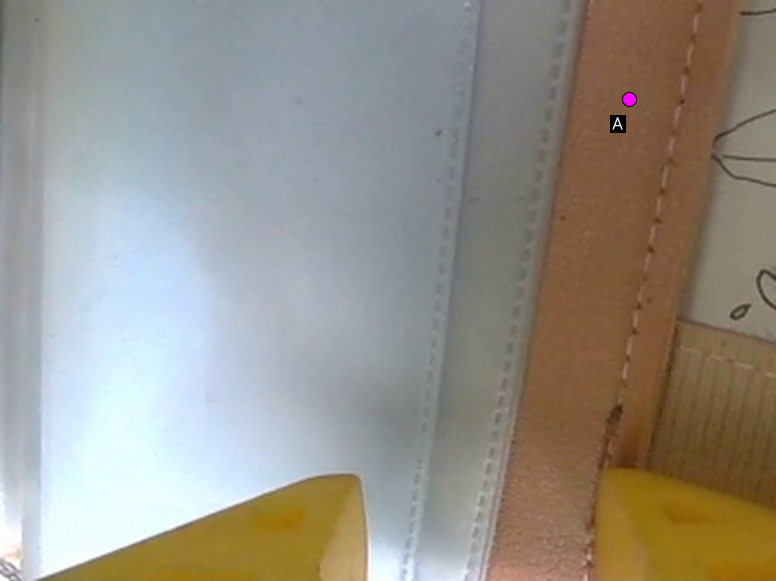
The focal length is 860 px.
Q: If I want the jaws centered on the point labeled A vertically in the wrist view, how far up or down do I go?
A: up 4.3 cm
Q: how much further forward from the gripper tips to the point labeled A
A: 1.2 cm
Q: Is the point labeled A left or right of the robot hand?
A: right
